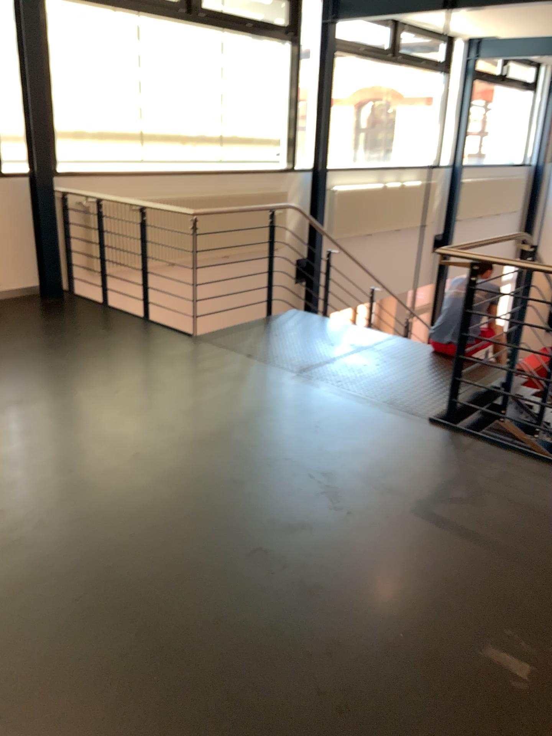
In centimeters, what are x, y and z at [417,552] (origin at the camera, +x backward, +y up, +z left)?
(-244, -76, -56)

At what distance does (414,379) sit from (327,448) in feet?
4.05

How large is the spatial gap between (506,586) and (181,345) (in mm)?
3074

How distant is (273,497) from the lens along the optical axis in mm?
2785

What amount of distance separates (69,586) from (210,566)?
1.65 feet

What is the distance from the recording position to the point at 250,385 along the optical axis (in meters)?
4.02

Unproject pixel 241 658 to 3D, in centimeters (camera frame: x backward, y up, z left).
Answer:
(-192, -93, 10)

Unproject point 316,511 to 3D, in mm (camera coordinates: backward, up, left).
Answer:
(-2689, -661, -180)

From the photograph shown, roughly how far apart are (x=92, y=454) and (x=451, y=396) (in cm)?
207

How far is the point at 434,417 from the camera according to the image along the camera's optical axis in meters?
3.67

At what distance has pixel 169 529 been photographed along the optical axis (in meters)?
2.53

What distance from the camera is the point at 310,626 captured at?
2051mm

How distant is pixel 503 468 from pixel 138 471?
5.94ft

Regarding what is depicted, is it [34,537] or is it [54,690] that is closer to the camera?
[54,690]

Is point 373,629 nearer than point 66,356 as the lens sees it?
Yes

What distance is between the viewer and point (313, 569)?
2.32m

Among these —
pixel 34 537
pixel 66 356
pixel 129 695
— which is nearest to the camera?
pixel 129 695

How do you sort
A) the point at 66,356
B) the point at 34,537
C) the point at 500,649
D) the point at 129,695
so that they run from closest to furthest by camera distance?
the point at 129,695, the point at 500,649, the point at 34,537, the point at 66,356

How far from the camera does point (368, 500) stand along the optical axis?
2791mm

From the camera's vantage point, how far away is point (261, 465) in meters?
3.05

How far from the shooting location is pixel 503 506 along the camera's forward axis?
2.78 metres

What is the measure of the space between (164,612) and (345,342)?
3.12 metres

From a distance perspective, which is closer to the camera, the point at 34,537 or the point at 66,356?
the point at 34,537
